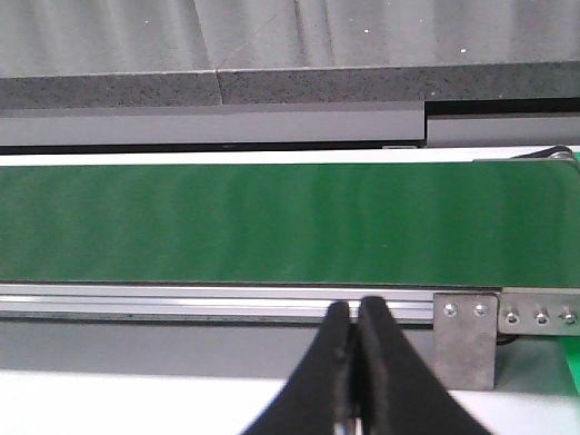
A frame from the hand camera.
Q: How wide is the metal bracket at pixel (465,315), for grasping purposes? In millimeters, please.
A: 33
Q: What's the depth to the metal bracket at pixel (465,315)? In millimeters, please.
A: 287
